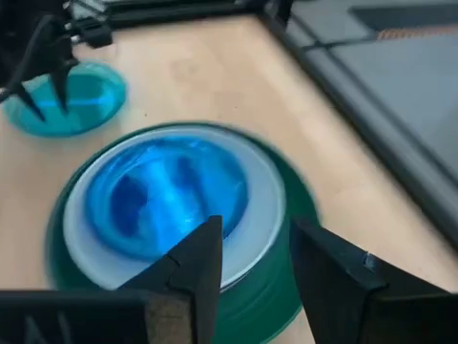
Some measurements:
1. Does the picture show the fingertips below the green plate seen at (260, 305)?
no
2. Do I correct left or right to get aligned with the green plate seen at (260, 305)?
right
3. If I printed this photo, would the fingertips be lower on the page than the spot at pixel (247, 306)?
no
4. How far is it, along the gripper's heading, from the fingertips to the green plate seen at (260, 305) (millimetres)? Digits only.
101
